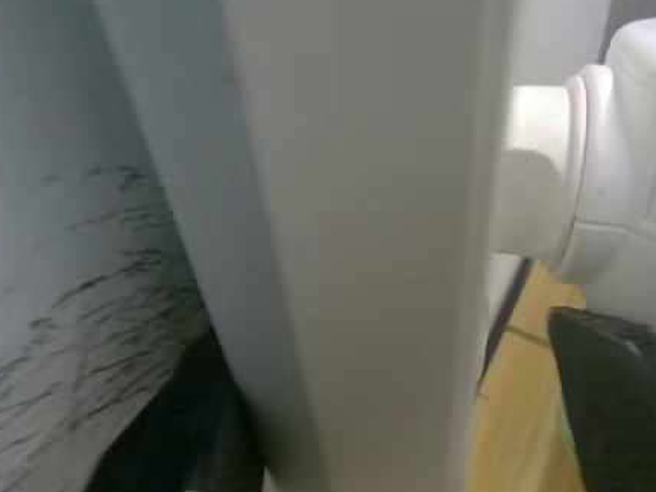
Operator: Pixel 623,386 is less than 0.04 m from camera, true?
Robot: no
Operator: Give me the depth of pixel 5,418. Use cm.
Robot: 7.0 cm from the camera.
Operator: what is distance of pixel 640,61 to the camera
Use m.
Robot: The depth is 0.077 m.
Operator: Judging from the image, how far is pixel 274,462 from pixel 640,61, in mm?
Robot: roughly 71 mm
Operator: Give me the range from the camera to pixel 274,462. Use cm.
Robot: Approximately 8.0 cm.
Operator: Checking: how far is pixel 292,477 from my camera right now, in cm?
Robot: That's 8.1 cm.
